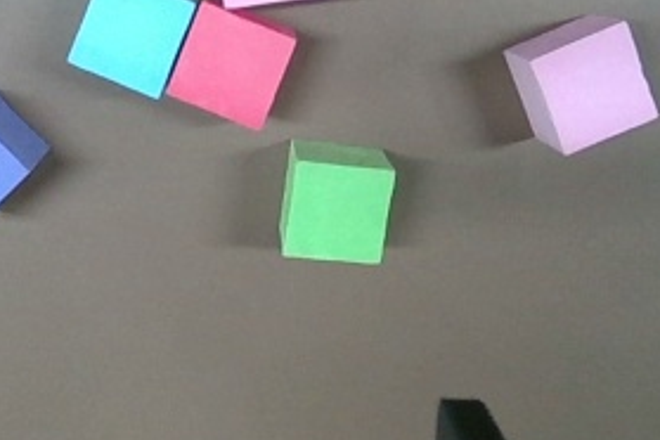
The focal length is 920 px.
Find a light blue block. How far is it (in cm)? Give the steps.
Location: (136, 20)
Opposite edges: (87, 13), (179, 49)
Apparent span = √((179 − 87)² + (49 − 13)²) = 99 px
True span ≈ 5.8 cm
Depth = focal length × true span / apparent span = 920 × 5.8 / 99 = 53.9 cm
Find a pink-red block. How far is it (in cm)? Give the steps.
Location: (235, 55)
Opposite edges: (214, 111), (252, 14)
Apparent span = √((252 − 214)² + (111 − 14)²) = 104 px
True span ≈ 6.2 cm
Depth = focal length × true span / apparent span = 920 × 6.2 / 104 = 54.8 cm
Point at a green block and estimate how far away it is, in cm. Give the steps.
Location: (337, 209)
Opposite edges: (285, 196), (388, 211)
Apparent span = √((388 − 285)² + (211 − 196)²) = 104 px
True span ≈ 6.2 cm
Depth = focal length × true span / apparent span = 920 × 6.2 / 104 = 54.8 cm
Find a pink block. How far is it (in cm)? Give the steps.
Location: (578, 76)
Opposite edges: (524, 106), (641, 60)
Apparent span = √((641 − 524)² + (106 − 60)²) = 126 px
True span ≈ 7.2 cm
Depth = focal length × true span / apparent span = 920 × 7.2 / 126 = 52.6 cm
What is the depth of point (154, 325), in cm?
63.0
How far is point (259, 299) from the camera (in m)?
0.625
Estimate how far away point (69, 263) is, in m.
0.625
